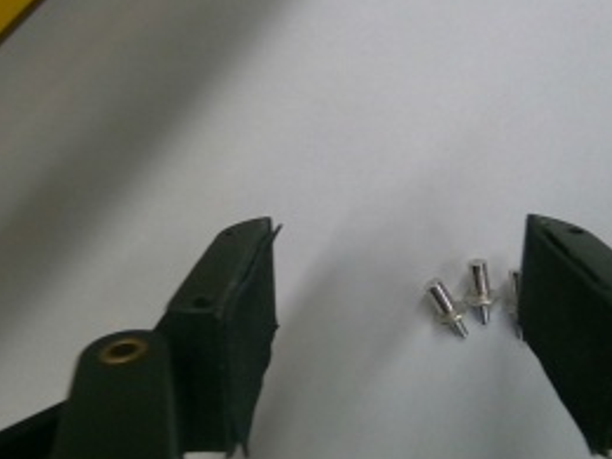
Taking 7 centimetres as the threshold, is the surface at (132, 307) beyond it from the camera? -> yes
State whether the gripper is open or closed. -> Open.
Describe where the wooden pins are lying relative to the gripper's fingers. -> They're metal, not wooden, and lie near the right finger.
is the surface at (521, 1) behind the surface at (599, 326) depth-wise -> yes
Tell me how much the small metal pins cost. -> Can't tell from the photo.
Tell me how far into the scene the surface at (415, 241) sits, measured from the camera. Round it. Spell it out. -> fourteen centimetres
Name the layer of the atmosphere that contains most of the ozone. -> The stratosphere.
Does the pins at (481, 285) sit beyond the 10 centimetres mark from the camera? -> yes
